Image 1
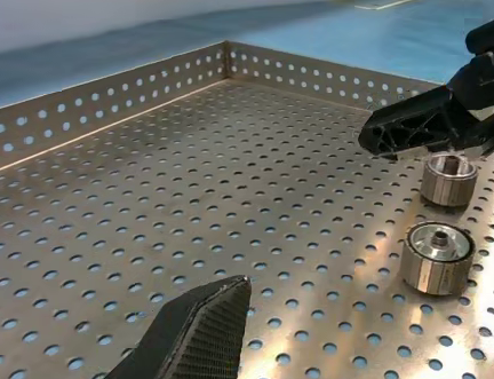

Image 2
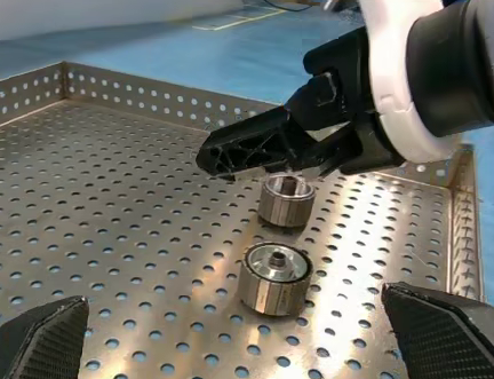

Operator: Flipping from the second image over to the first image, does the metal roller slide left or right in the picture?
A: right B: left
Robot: A
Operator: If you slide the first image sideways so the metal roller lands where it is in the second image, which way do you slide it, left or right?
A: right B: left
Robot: B
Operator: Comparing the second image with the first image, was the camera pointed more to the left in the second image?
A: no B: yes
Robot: A
